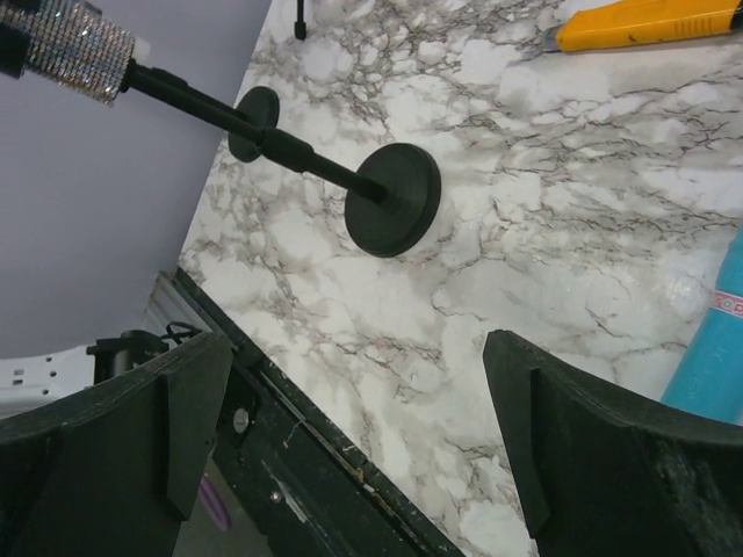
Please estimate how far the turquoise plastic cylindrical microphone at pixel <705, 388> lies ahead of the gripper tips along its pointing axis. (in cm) 2.0 centimetres
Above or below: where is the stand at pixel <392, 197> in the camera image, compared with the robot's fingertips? above
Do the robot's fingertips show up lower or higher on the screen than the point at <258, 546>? higher
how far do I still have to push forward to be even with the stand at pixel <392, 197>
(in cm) 24.5 centimetres
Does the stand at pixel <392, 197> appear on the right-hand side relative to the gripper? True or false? true
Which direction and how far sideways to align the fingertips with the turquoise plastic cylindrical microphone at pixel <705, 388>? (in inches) 6.7 inches to the right
